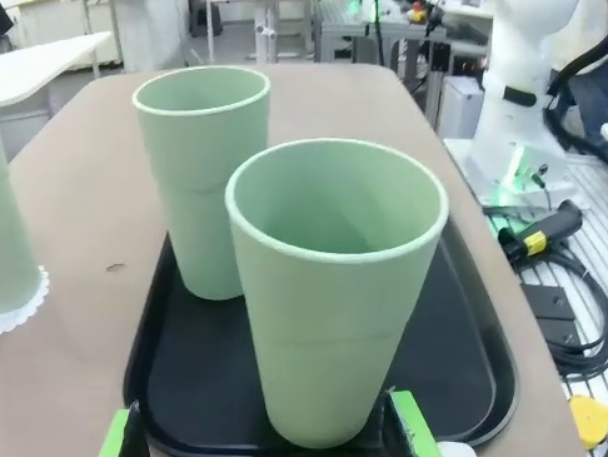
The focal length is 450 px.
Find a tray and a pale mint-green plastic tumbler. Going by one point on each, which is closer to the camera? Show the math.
Tray: at (192, 368), depth ≈ 30.3 cm
Pale mint-green plastic tumbler: at (203, 117), depth ≈ 23.9 cm
Comparison: 23.9 < 30.3
Closer to the camera: pale mint-green plastic tumbler
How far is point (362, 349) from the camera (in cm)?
18.0
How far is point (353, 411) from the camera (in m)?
0.23
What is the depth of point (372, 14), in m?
1.96
